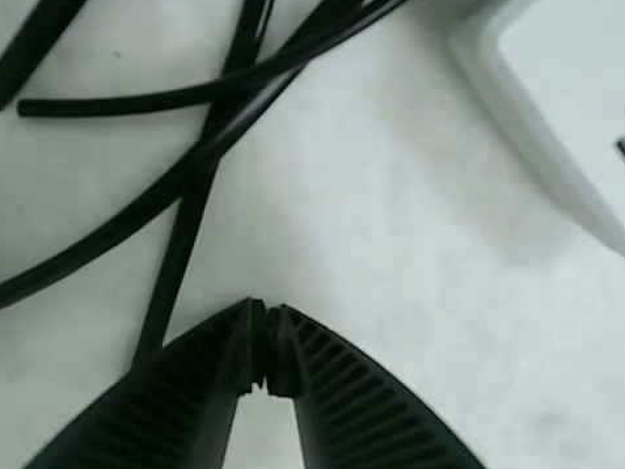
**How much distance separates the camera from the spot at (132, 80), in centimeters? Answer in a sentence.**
The range from the camera to the spot at (132, 80) is 11 centimeters.

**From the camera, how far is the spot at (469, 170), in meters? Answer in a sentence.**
From the viewpoint of this photo, the spot at (469, 170) is 0.12 meters away.

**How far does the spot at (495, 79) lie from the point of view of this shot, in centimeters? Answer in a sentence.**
The spot at (495, 79) is at a depth of 10 centimeters.

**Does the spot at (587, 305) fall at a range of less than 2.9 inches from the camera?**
no

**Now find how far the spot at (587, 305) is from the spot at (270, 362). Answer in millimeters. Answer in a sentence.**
From the spot at (270, 362) to the spot at (587, 305) it is 70 millimeters.

